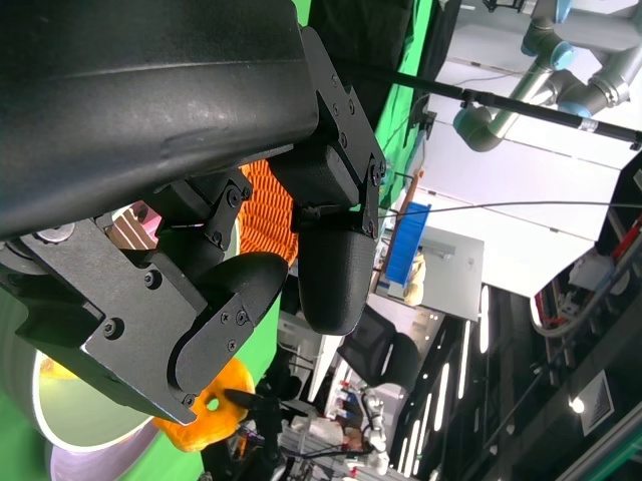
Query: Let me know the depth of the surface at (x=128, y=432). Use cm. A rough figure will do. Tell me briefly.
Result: It's about 27 centimetres away.
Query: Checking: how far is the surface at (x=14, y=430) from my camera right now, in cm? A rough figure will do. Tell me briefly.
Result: Roughly 30 centimetres.
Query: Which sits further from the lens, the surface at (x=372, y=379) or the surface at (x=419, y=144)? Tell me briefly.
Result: The surface at (x=372, y=379) is further away.
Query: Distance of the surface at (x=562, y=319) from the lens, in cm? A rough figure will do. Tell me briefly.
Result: 459 centimetres, roughly.
